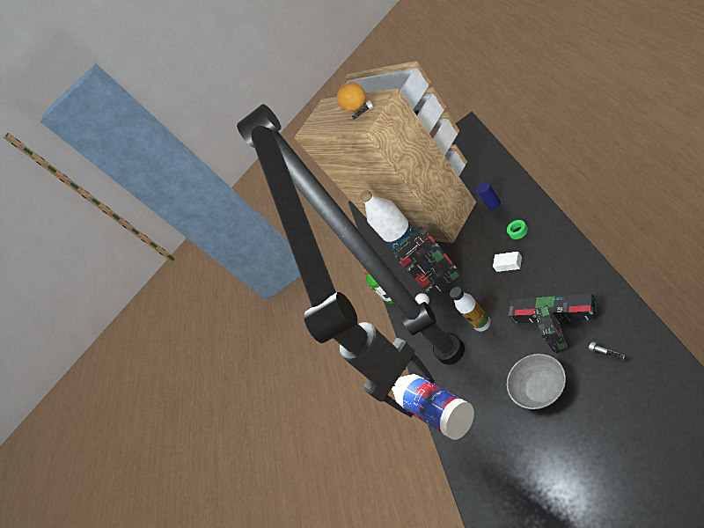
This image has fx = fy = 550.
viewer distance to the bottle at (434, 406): 952 millimetres
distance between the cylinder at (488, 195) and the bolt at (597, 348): 570 millimetres
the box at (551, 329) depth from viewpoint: 1170 millimetres
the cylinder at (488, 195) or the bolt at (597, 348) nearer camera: the bolt
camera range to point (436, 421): 945 millimetres
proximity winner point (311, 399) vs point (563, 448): point (563, 448)
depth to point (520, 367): 1226 millimetres
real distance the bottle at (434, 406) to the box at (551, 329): 371 millimetres
